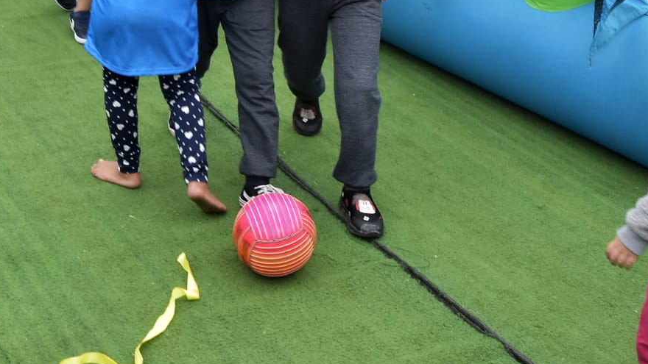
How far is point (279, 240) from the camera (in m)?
3.377
